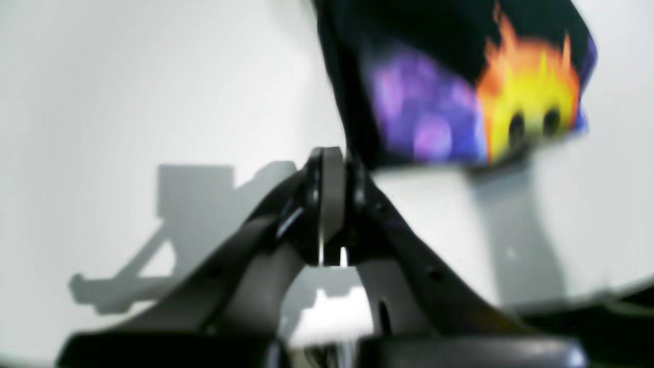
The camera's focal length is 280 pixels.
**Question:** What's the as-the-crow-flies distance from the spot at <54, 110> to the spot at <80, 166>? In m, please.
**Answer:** 0.044

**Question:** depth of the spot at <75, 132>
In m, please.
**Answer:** 0.189

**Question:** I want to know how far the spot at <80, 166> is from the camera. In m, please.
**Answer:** 0.187

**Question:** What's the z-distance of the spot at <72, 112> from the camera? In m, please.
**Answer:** 0.191

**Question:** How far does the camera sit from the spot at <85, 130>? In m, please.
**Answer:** 0.191

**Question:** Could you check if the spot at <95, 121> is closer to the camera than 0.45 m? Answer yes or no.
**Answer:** yes

